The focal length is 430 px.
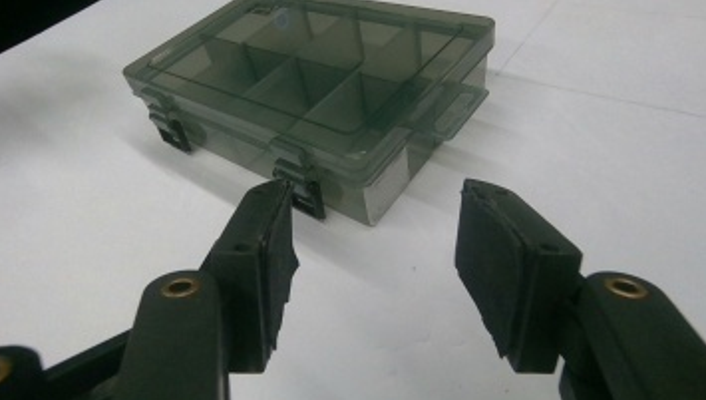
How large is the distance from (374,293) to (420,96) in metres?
0.094

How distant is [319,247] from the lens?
216 millimetres

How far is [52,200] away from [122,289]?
108mm

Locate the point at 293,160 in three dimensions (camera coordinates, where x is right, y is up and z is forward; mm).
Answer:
(-28, 18, 201)

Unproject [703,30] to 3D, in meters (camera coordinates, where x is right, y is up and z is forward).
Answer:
(0.223, 0.108, 0.280)

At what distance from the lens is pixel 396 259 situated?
20.4cm

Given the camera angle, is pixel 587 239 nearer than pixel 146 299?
No

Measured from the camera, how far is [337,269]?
0.205 metres

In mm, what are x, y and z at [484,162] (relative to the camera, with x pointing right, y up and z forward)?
(71, 20, 236)

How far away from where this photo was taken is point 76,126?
1.098ft

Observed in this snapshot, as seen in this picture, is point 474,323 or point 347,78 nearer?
point 474,323

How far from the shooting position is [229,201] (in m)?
0.249

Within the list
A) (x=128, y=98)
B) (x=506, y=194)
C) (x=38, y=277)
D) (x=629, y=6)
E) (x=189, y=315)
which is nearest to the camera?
(x=189, y=315)

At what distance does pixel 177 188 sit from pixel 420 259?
6.19 inches

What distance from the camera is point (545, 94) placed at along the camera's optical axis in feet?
0.867

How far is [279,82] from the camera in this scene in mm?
261

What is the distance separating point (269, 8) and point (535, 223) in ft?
0.934

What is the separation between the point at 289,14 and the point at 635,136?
232 millimetres

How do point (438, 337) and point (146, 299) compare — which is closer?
point (146, 299)

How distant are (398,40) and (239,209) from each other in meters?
0.204

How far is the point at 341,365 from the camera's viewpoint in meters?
0.174

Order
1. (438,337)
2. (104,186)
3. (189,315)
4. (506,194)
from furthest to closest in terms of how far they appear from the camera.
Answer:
(104,186) → (438,337) → (506,194) → (189,315)

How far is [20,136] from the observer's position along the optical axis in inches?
13.40
